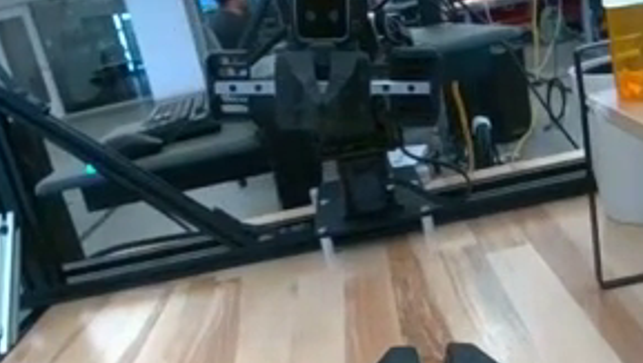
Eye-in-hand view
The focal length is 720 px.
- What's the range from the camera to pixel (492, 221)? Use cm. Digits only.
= 68.4
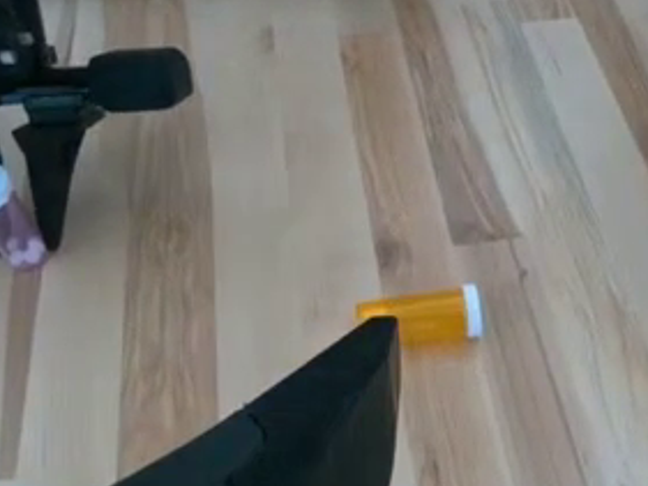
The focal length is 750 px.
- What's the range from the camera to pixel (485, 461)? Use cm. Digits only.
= 34.8
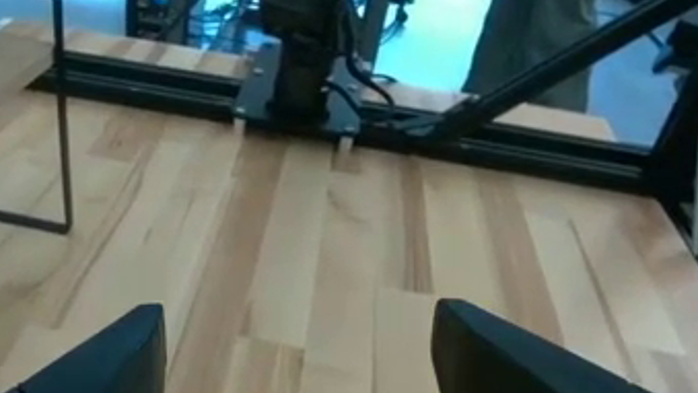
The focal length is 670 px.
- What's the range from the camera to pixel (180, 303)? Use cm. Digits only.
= 44.0
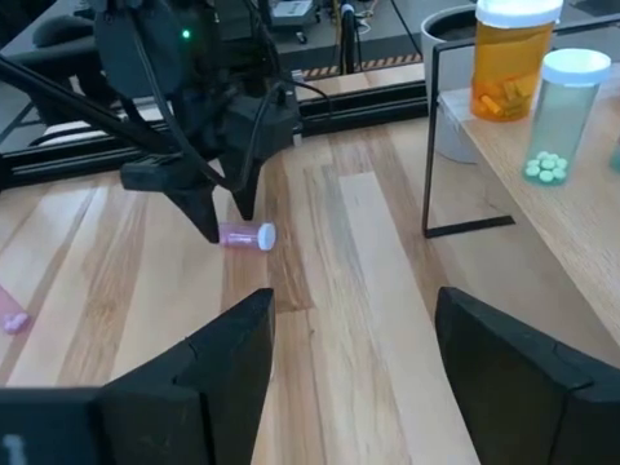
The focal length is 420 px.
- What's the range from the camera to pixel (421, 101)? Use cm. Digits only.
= 57.4
